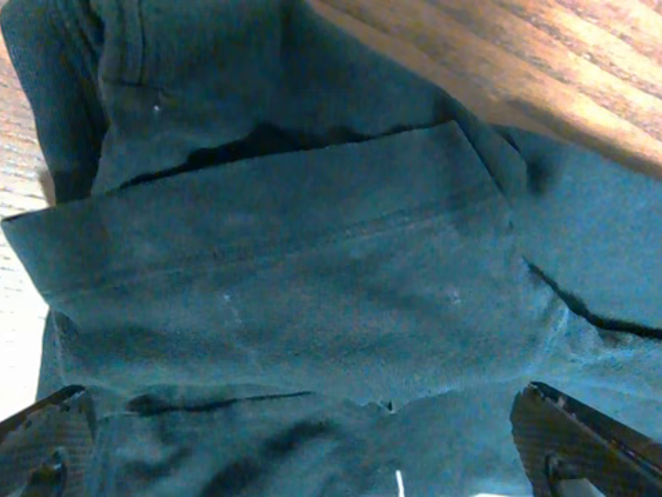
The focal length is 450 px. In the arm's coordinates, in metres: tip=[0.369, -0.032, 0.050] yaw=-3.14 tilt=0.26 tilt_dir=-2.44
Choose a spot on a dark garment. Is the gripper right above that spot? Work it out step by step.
Dark garment: pixel (324, 257)
Where the gripper would land: (267, 300)
Offset right in the image ≈ 0.018 m
Offset up in the image ≈ 0.015 m
Image right, in the arm's axes = (cos(yaw), sin(yaw)) = (cos(-3.14), sin(-3.14)) = (-1.000, -0.002)
Image up, in the arm's axes = (-sin(yaw), cos(yaw)) = (0.002, -1.000)
Move = offset right · image right + offset up · image up = 0.018 · (-1.000, -0.002) + 0.015 · (0.002, -1.000) = (-0.018, -0.015) m
Goal = tip + move = (0.369, -0.032) + (-0.018, -0.015) = (0.351, -0.047) m
Distance to move = √((-0.018)² + (-0.015)²) = 0.023 m
Lined up (within 0.02 m)? 0.023 ≥ 0.02, so no
